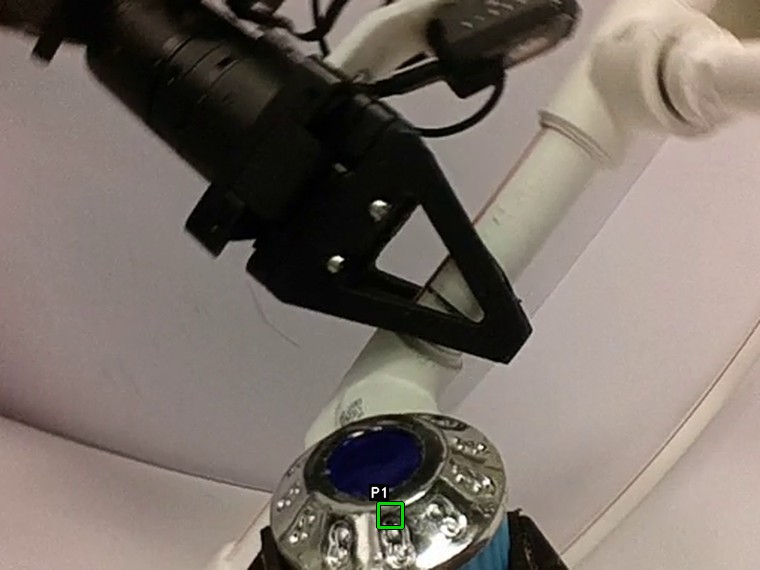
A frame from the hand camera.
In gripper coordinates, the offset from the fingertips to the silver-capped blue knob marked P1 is 0.4 cm left, 2.8 cm up and 1.5 cm back.
